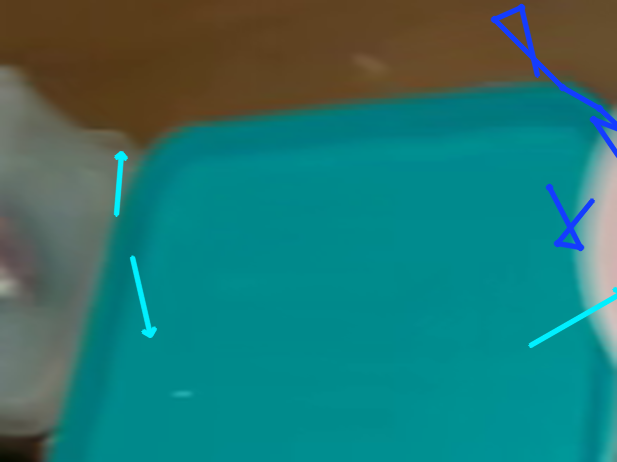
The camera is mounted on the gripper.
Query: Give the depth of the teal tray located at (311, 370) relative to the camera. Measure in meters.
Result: 0.433m
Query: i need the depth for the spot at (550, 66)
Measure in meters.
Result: 0.420m
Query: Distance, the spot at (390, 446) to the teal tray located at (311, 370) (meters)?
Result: 0.058m
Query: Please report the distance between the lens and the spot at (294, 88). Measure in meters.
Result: 0.517m
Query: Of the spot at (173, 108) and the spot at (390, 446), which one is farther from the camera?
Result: the spot at (173, 108)
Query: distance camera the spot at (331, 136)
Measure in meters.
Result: 0.475m
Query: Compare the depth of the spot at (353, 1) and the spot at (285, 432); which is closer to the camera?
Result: the spot at (285, 432)
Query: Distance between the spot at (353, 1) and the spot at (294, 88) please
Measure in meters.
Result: 0.060m
